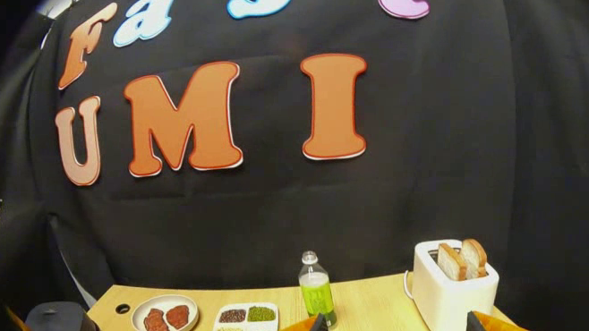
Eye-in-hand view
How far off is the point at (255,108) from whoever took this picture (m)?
Around 0.729 meters.
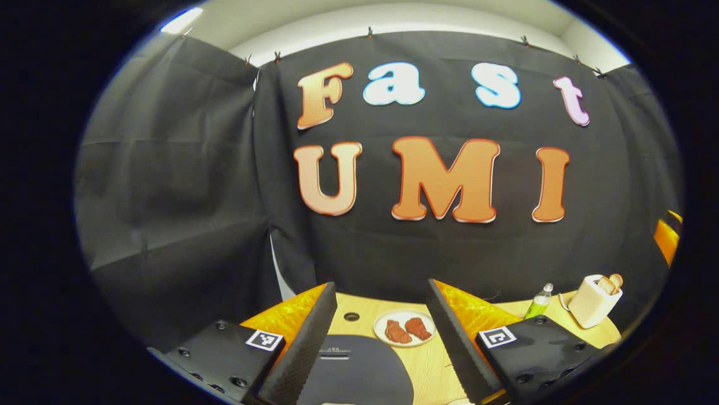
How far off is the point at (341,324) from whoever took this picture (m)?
Around 0.580 meters.
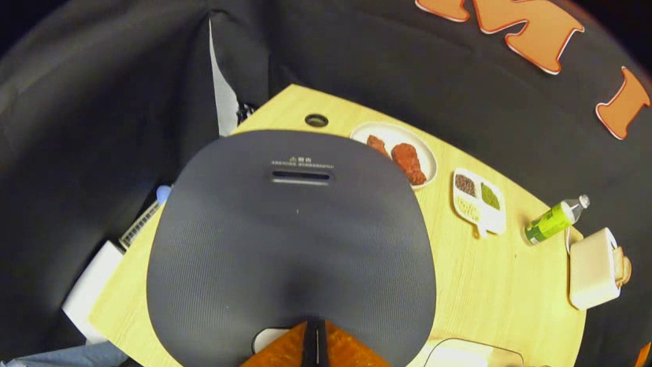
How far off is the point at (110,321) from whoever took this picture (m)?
Around 0.210 meters.
